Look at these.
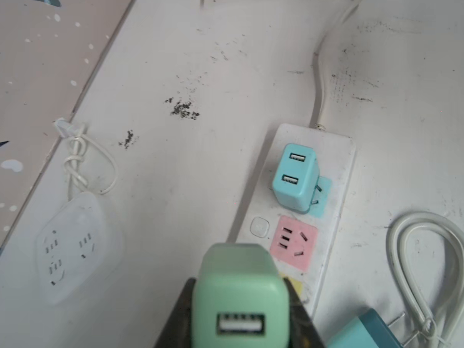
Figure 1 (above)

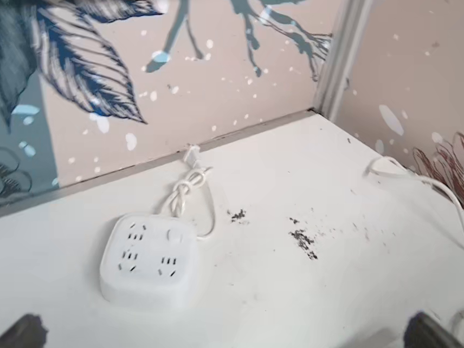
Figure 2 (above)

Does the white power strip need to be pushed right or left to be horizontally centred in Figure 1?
left

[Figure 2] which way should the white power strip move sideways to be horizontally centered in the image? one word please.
right

